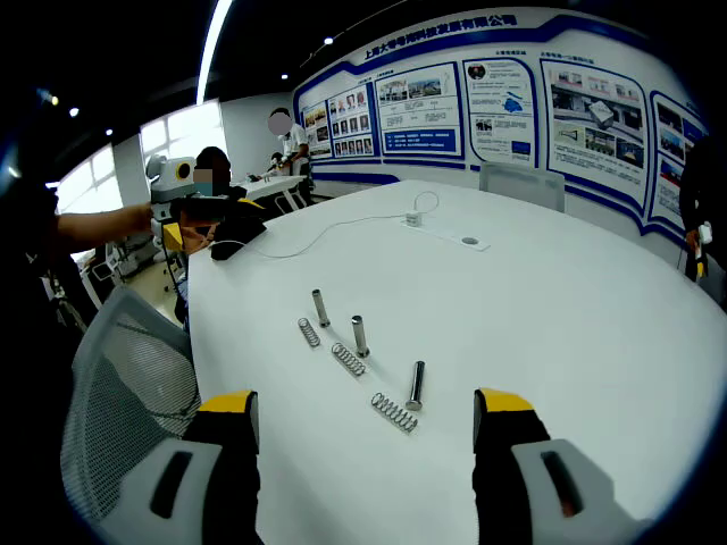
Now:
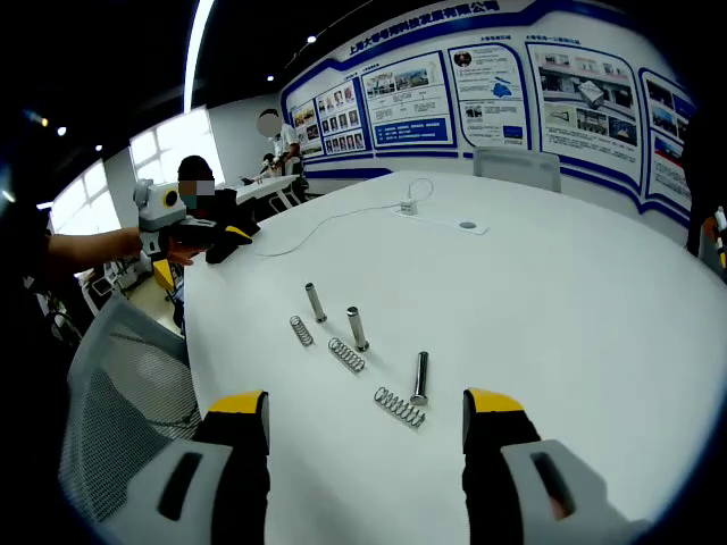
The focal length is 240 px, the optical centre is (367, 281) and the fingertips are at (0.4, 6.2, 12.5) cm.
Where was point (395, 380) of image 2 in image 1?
[393, 386]
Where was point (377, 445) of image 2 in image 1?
[372, 446]
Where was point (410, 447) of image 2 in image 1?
[402, 452]
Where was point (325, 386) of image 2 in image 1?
[326, 388]
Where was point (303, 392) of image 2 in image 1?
[306, 392]
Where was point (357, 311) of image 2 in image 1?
[361, 320]
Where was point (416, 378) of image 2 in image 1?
[412, 385]
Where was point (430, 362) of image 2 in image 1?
[426, 371]
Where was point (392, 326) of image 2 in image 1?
[392, 334]
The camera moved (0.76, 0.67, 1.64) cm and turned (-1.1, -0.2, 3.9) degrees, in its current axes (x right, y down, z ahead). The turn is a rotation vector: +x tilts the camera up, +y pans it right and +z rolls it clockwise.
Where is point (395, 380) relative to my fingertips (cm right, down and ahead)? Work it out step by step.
Same point in image 1: (393, 386)
Lens distortion: small
Without the rotation = (393, 386) rotated by (1.1, 0.2, -3.9) degrees = (401, 379)
Disparity in x = 401 - 395 = 6 px, too small to triangulate
Estimated depth ≈ 22.6 cm
Right of the camera ≈ 2.8 cm
Down from the camera ≈ 10.0 cm
From the fingertips = (right, down, depth) - fingertips = (2.8, 10.0, 22.6) - (0.4, 6.2, 12.5) = (2.4, 3.8, 10.1) cm
If I closed now, would that point be between the fingertips? no
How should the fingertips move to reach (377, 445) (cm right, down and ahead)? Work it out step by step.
Same point in image 1: (372, 446)
Lens distortion: too large to triangulate
Estimated depth ≈ 17.1 cm
Right of the camera ≈ 0.9 cm
Down from the camera ≈ 14.1 cm
From the fingertips = (right, down, depth) - fingertips = (0.9, 14.1, 17.1) - (0.4, 6.2, 12.5) = (0.5, 7.9, 4.6) cm
If I closed now, would that point be between the fingertips? no
